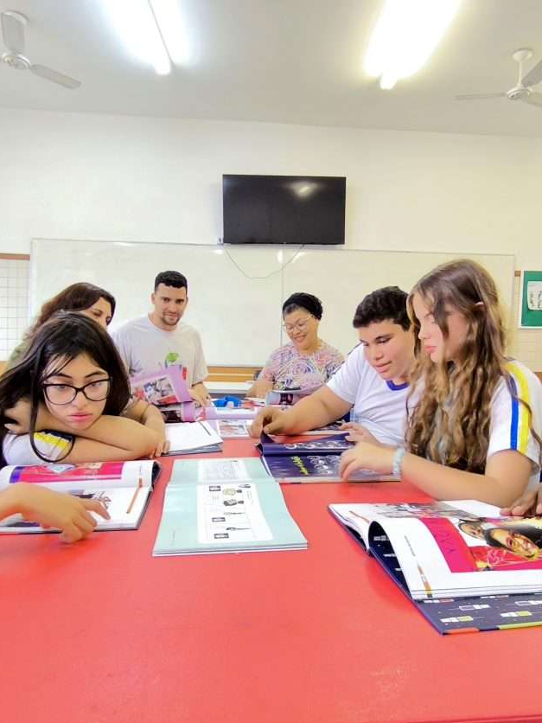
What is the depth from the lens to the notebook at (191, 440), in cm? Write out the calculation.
Opposite edges: (167, 442), (221, 437)
True size across the line of sight ≈ 17.7 cm
Size in the image = sqrt((221 - 167)^2 + (442 - 437)^2) = 54 px
Focal length ≈ 500 px
Distance = focal length * true size / size in the image = 500 * 17.7 / 54 = 163.9 cm
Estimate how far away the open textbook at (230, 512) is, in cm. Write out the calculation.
Opposite edges: (152, 551), (307, 543)
True size across the line of sight ≈ 27.8 cm
Size in the image = sqrt((307 - 152)^2 + (551 - 543)^2) = 155 px
Distance = focal length * true size / size in the image = 500 * 27.8 / 155 = 89.7 cm
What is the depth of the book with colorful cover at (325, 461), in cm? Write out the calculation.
Opposite edges: (272, 476), (392, 475)
True size across the line of sight ≈ 32.7 cm
Size in the image = sqrt((392 - 272)^2 + (476 - 475)^2) = 120 px
Distance = focal length * true size / size in the image = 500 * 32.7 / 120 = 136.3 cm
